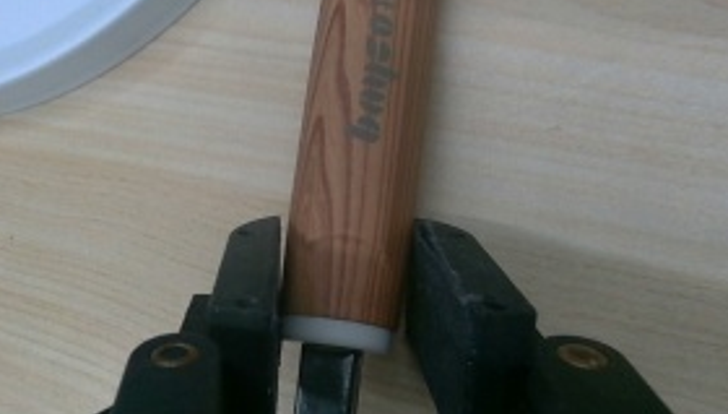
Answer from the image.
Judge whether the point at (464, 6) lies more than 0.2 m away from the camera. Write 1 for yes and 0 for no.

0

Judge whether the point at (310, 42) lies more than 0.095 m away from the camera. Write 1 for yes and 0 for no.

1

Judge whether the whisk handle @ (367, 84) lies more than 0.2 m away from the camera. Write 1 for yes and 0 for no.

0

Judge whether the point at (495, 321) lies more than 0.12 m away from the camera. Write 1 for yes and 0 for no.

0

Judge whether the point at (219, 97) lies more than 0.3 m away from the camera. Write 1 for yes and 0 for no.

0

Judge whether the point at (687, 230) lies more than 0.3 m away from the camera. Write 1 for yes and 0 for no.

0

